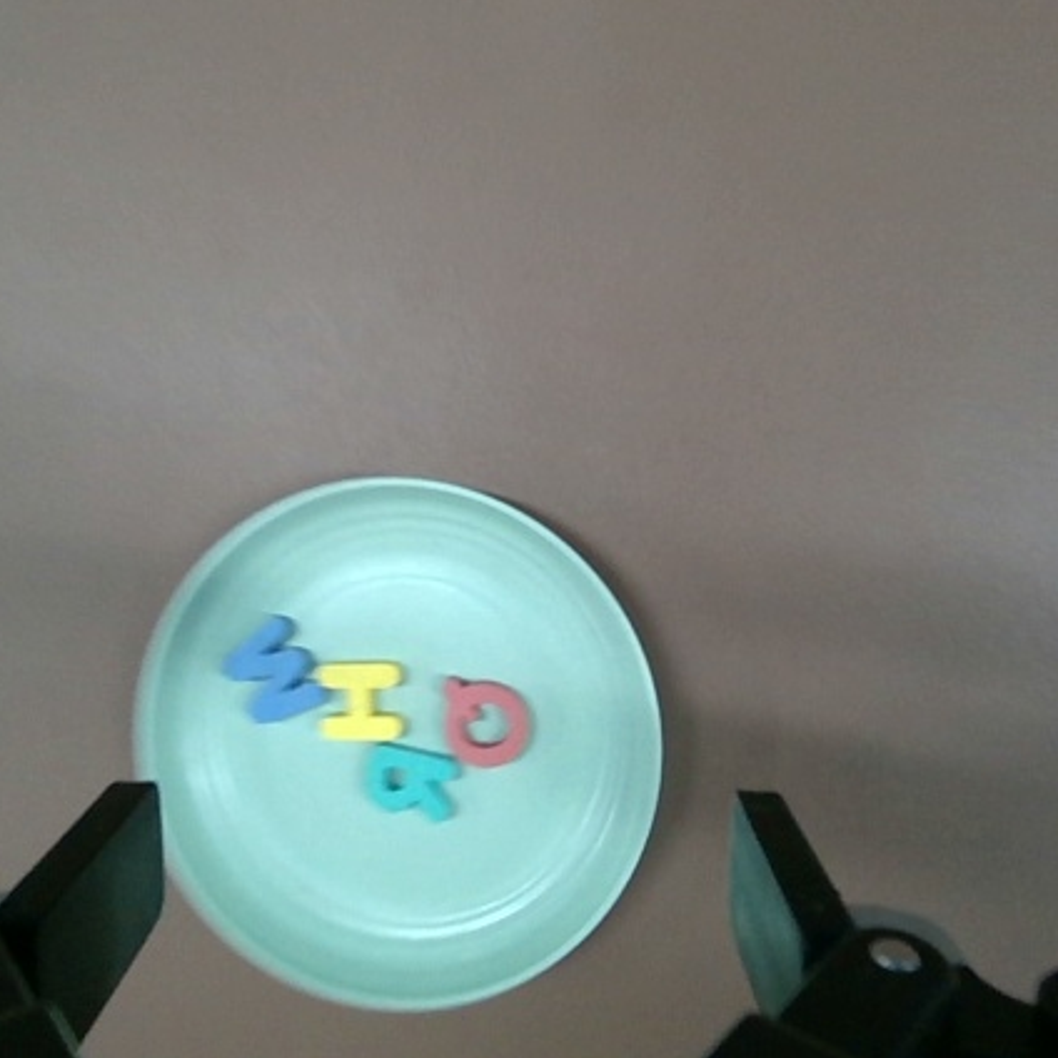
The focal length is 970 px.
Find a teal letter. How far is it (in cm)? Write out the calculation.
Position in the image: (412, 782)
Edge pixels: (364, 771), (445, 787)
Size in the image = √((445 - 364)² + (787 - 771)²) = 83 px
True size ≈ 3.2 cm
Distance = focal length × true size / size in the image = 970 × 3.2 / 83 = 37.4 cm
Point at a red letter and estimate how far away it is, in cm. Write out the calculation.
Position in the image: (487, 722)
Edge pixels: (445, 722), (530, 722)
Size in the image = 530 - 445 = 85 px
True size ≈ 3.3 cm
Distance = focal length × true size / size in the image = 970 × 3.3 / 85 = 37.7 cm
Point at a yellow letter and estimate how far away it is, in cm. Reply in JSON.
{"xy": [363, 702], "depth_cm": 37.8}
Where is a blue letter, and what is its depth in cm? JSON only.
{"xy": [273, 672], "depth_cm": 38.2}
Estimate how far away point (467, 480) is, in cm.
38.5
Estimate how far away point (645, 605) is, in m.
0.38
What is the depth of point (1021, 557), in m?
0.36
